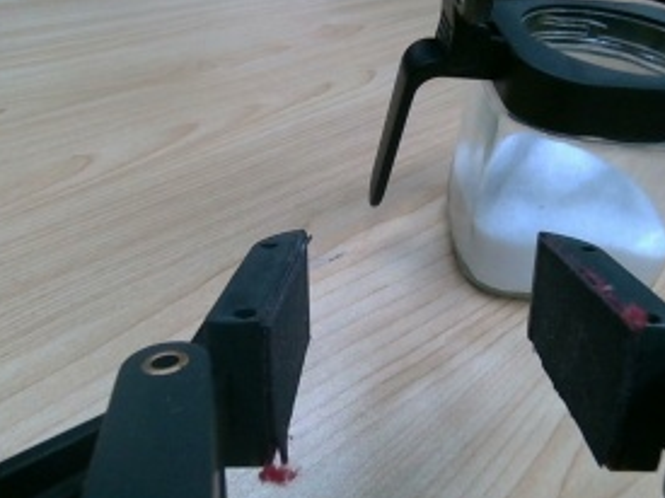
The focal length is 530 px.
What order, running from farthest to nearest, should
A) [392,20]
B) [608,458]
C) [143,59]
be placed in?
[392,20], [143,59], [608,458]

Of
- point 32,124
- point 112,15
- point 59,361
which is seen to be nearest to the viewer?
point 59,361

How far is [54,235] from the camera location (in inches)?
7.73

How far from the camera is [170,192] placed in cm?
21.8

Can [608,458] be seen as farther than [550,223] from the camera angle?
No

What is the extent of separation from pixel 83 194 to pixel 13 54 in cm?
15.2

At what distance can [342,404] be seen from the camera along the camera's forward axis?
148 millimetres

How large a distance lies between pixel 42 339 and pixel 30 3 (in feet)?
1.00

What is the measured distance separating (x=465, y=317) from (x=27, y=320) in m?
0.14

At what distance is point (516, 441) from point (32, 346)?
0.14 metres

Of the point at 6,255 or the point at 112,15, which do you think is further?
the point at 112,15

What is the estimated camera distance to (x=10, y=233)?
19.6cm

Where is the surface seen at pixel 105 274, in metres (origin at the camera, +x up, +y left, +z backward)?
(-0.009, 0.077, -0.183)

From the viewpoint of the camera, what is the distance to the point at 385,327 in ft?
0.56

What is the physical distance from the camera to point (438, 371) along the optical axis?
15.8cm

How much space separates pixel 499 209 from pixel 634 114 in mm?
51

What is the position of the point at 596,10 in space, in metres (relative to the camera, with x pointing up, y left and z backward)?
(0.081, -0.090, -0.170)

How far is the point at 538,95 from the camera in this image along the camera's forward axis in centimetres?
13.1

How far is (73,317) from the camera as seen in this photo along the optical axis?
6.64 inches

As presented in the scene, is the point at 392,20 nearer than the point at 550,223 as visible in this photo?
No

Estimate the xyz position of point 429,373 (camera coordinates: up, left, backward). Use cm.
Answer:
(-3.8, -2.9, -15.7)

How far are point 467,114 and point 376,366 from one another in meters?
0.09

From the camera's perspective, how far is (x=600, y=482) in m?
0.13
